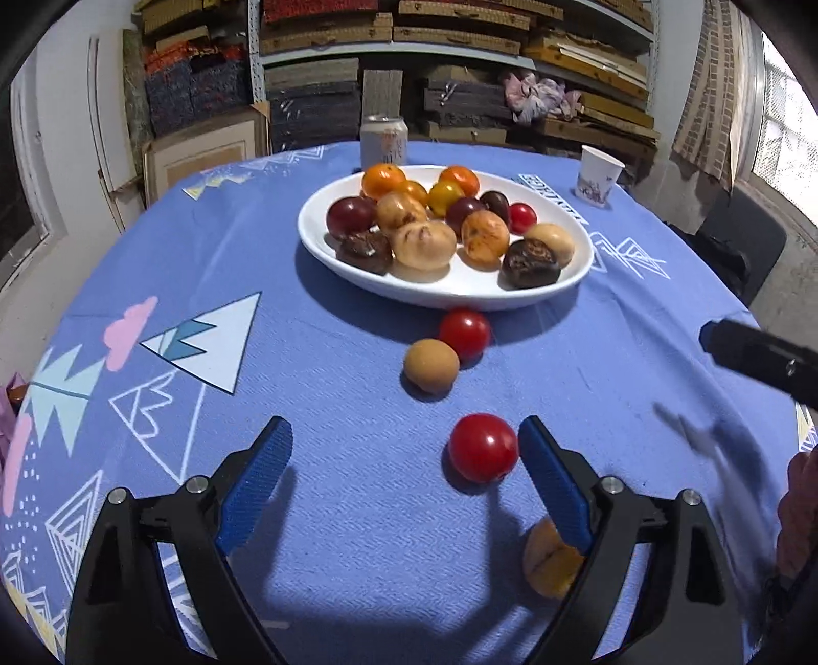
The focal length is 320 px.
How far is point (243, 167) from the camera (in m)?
0.468
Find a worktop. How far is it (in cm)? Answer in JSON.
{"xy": [332, 399], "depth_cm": 16.6}
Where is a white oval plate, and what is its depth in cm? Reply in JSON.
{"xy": [572, 279], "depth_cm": 18.4}
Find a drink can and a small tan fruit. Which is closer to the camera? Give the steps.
Drink can: pixel (383, 141), depth ≈ 35.2 cm
Small tan fruit: pixel (430, 365), depth ≈ 15.9 cm
Comparison: 15.9 < 35.2
Closer to the camera: small tan fruit
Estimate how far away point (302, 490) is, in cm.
13.1
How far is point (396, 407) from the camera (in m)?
0.164
